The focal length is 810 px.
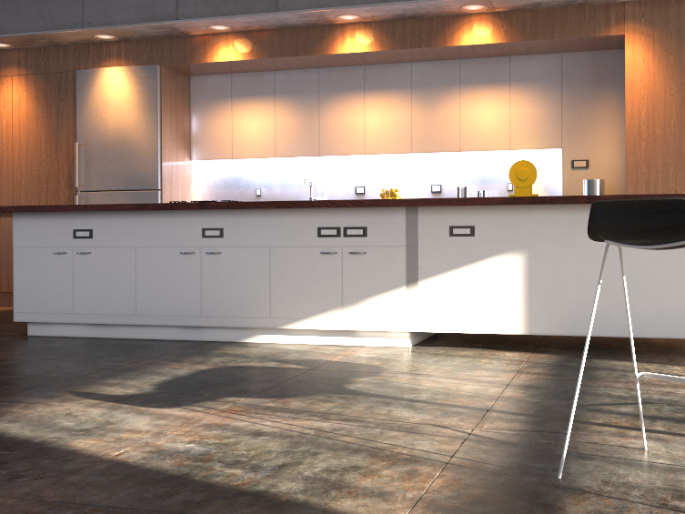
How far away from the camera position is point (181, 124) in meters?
8.53

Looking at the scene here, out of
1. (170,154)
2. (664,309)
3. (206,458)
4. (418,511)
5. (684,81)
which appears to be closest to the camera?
(418,511)

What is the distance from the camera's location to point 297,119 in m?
8.28

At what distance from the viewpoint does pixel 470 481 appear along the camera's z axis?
237cm

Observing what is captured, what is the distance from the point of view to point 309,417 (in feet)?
10.8

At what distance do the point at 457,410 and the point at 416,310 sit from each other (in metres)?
1.87

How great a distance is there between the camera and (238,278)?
5.59 metres

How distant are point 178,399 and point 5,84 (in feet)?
20.7

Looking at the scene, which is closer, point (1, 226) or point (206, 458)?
point (206, 458)

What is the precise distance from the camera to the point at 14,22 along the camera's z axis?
8135 millimetres

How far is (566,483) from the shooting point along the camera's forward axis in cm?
232

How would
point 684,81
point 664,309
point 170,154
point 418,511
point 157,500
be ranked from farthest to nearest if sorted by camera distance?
point 170,154 > point 684,81 > point 664,309 > point 157,500 > point 418,511

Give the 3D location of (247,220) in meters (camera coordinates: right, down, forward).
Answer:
(-0.64, -0.25, 5.55)

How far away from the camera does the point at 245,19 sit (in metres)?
7.43

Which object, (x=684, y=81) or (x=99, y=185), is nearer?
(x=684, y=81)

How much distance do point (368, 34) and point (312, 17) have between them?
1.77 ft

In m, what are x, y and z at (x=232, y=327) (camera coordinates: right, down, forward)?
(-0.76, 0.49, 5.68)

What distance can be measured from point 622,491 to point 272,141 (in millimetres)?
6596

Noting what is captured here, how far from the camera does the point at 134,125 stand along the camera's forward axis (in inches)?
323

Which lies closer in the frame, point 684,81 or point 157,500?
point 157,500

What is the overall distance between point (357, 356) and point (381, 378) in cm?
80

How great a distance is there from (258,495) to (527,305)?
9.80 ft

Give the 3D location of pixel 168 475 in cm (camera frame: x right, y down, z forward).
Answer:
(-53, 67, 253)
